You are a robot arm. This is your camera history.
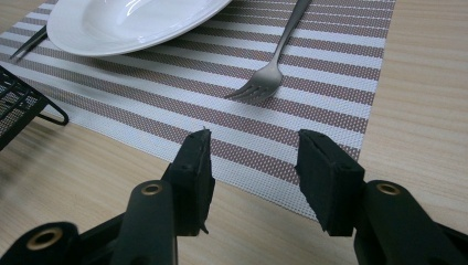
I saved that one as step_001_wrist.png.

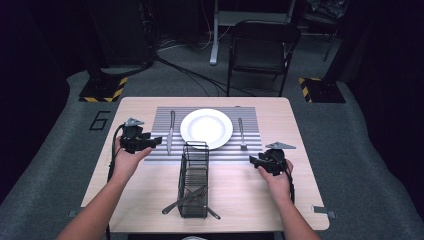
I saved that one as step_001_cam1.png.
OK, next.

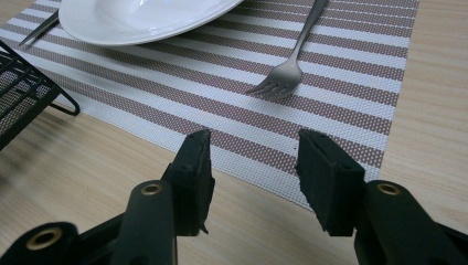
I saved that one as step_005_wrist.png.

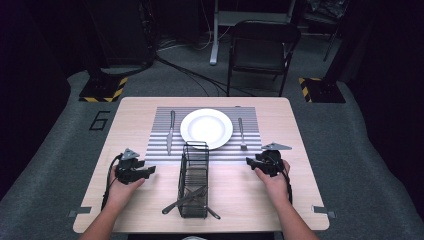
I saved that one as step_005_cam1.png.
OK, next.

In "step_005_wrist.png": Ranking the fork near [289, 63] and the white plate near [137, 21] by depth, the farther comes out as the white plate.
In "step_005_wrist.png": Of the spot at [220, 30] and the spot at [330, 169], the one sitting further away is the spot at [220, 30].
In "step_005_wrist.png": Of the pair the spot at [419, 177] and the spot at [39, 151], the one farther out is the spot at [39, 151].
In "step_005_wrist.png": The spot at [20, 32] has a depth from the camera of 29.4 cm.
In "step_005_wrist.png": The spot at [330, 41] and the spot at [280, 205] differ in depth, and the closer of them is the spot at [280, 205].
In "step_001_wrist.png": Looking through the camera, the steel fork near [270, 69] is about 18.6 cm away.
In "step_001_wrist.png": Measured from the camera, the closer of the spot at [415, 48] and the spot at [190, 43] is the spot at [415, 48].
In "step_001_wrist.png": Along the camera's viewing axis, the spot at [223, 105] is 17.9 cm out.
